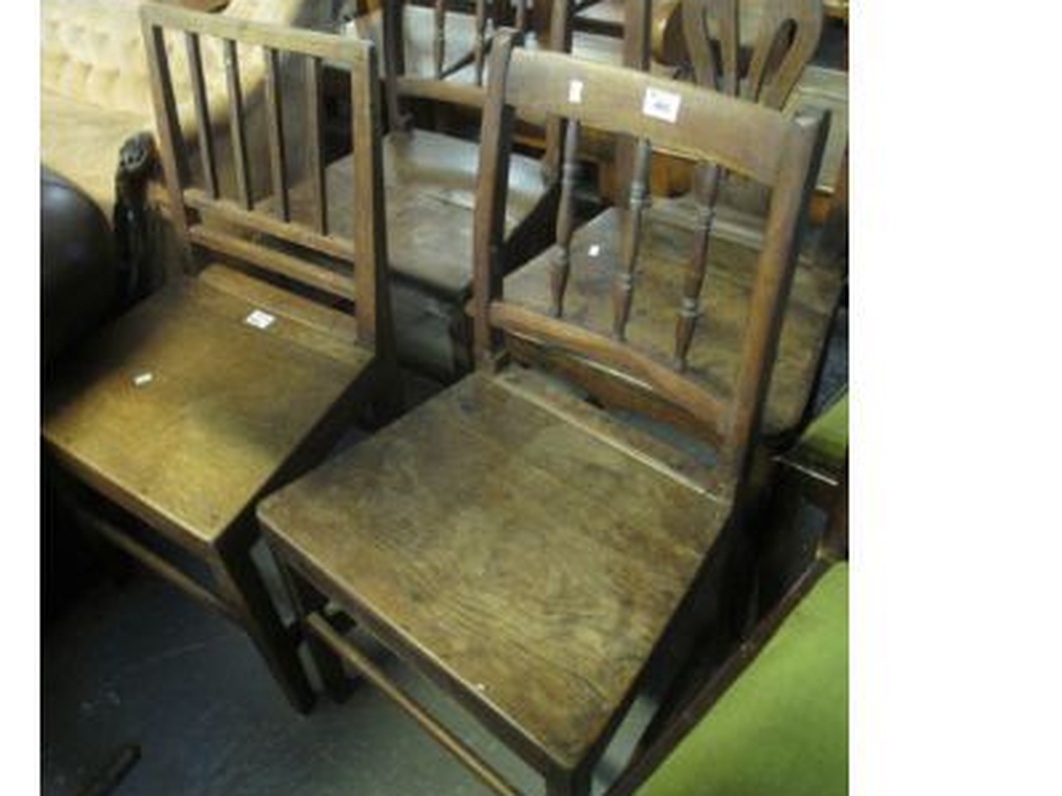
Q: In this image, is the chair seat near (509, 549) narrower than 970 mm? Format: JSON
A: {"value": true}
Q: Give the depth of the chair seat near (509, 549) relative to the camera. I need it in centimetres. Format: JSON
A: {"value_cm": 109.0}
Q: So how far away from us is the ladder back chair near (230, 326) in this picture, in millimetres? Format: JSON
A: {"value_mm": 1428}
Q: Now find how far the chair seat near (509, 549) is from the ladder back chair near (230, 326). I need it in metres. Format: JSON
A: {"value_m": 0.538}
